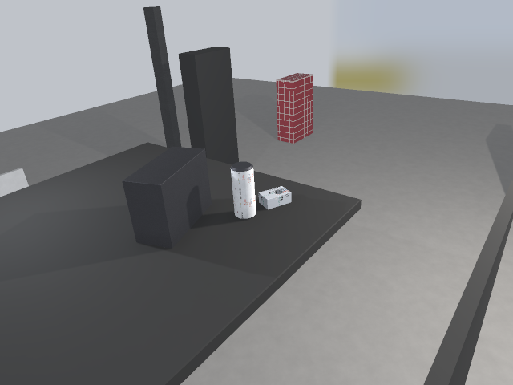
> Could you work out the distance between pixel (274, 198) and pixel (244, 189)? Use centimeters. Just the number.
10.7
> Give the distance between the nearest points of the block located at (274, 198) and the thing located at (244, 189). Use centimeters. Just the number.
3.2
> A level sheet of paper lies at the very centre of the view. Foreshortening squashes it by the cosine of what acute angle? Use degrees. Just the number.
63
